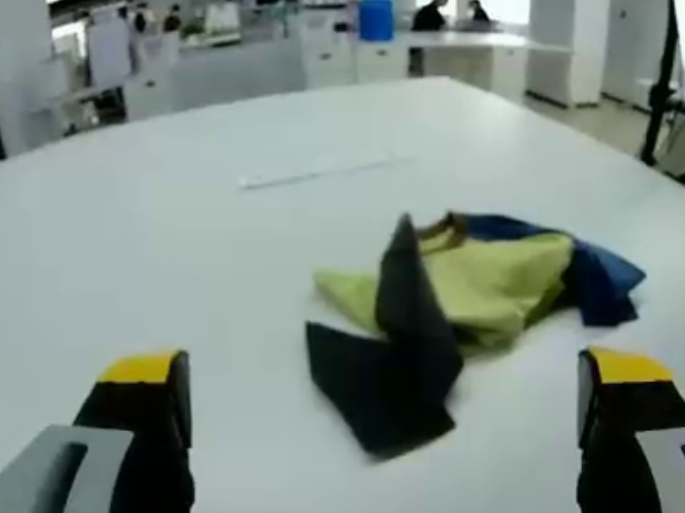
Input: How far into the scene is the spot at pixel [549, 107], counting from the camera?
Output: 330.6 centimeters
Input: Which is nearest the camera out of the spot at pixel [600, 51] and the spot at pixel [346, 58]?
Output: The spot at pixel [346, 58]
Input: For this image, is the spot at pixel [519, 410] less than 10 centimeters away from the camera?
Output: No
